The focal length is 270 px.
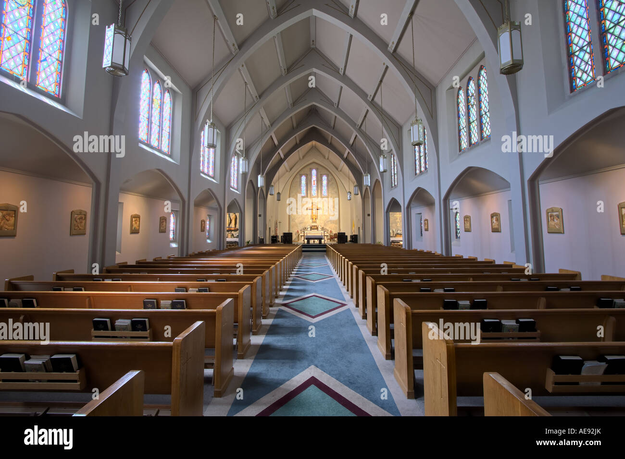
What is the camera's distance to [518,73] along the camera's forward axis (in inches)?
224

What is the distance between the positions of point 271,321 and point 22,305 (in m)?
2.85

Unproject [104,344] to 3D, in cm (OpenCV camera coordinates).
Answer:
(-119, 66, 155)

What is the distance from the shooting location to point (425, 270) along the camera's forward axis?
15.4 ft

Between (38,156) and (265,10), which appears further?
(265,10)

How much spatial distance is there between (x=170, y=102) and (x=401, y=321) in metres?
8.98

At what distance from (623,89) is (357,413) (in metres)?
5.37

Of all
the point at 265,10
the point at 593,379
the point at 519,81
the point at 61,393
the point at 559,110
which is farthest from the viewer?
the point at 265,10

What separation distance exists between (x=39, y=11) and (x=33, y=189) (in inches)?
120

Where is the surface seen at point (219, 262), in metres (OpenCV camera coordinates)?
(-2.06, 0.74, 6.07)

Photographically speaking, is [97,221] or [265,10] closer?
[97,221]

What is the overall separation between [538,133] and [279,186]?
19.5m

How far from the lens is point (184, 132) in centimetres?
859

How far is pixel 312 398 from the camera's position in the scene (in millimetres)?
2203

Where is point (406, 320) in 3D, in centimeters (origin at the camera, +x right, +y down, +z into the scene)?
(76, 74, 221)

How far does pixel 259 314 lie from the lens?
4152mm

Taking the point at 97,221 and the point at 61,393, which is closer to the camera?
the point at 61,393

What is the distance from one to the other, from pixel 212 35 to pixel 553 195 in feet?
31.6

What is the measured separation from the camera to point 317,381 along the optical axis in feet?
8.07

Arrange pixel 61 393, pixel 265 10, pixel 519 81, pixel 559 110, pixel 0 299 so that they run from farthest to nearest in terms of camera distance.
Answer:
pixel 265 10
pixel 519 81
pixel 559 110
pixel 0 299
pixel 61 393

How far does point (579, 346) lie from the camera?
1.46 metres

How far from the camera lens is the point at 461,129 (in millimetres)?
8219
